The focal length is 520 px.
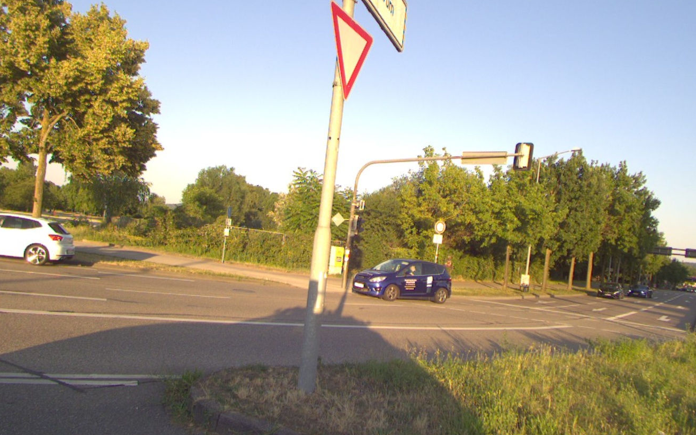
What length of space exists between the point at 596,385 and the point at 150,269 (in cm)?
1583

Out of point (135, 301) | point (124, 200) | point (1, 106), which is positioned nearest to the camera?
point (135, 301)

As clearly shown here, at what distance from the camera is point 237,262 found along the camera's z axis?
28.0 meters

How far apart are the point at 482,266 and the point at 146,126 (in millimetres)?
29282

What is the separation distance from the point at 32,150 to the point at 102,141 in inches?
163

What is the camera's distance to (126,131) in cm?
1947

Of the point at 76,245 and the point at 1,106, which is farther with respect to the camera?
the point at 1,106

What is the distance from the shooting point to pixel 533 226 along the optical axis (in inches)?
1361

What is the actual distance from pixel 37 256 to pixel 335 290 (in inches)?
429

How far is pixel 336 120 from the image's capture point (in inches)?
191

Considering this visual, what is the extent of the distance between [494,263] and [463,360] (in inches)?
1588

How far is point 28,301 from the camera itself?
29.5 feet

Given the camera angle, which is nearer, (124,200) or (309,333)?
(309,333)

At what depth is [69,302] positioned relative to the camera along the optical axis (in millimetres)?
9529

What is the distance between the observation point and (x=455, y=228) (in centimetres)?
3724

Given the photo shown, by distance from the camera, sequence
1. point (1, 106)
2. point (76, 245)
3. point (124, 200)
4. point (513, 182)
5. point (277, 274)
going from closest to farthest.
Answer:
point (76, 245)
point (1, 106)
point (277, 274)
point (513, 182)
point (124, 200)

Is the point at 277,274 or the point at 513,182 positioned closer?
the point at 277,274

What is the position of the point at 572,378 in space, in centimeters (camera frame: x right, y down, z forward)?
(284, 195, 655)

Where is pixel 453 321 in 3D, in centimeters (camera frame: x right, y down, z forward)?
(293, 280, 1444)

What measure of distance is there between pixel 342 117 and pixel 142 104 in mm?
19955

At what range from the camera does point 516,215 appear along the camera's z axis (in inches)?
1353

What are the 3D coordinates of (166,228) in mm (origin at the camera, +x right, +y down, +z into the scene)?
(-11766, 693, 33744)

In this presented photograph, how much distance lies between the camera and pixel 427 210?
1320 inches
